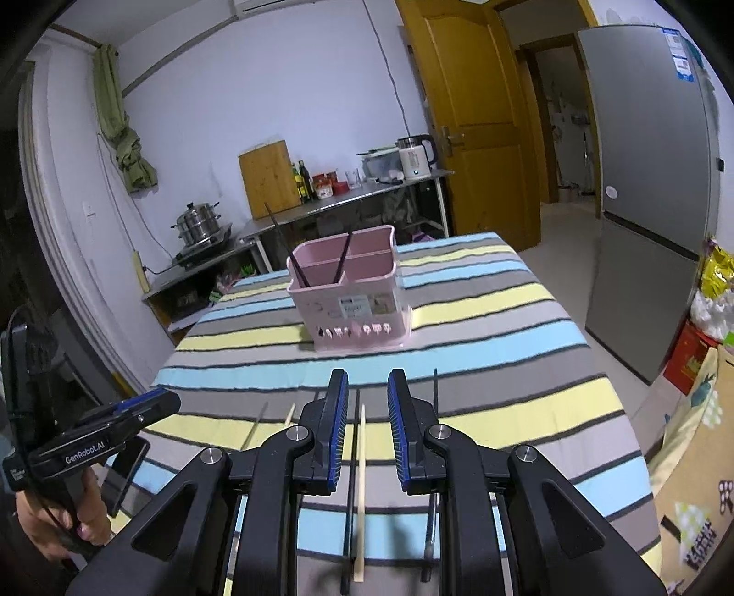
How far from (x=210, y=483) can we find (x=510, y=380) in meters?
0.30

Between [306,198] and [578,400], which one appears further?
[306,198]

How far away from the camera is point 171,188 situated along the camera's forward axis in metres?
1.38

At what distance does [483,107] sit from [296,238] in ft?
4.77

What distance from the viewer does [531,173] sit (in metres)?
1.62

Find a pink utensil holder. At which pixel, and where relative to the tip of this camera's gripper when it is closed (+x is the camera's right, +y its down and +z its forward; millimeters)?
(350, 293), offset (-19, -54, 216)

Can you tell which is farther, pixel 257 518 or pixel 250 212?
pixel 250 212

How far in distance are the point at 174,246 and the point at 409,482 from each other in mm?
2007

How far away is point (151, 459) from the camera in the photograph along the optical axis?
0.28 metres

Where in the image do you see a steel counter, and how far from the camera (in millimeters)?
[348, 195], 1434 millimeters

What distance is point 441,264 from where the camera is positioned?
539 millimetres

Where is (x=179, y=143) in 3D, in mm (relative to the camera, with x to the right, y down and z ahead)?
(-1170, -1037, 1265)

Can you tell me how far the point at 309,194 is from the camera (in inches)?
63.52

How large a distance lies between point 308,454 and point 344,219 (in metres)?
1.75

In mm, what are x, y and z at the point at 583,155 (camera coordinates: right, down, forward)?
(2955, -2065, 2526)

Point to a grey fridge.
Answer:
(651, 183)

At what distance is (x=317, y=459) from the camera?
0.226ft

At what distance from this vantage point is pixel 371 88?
4.673ft

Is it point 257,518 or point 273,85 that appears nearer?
point 257,518

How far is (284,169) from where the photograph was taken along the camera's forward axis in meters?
1.50
